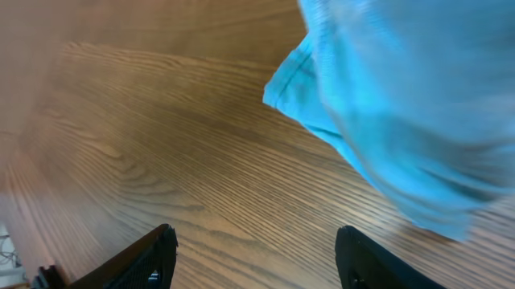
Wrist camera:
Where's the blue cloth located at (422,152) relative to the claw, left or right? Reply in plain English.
Right, I think.
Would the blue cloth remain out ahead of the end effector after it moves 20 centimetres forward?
no
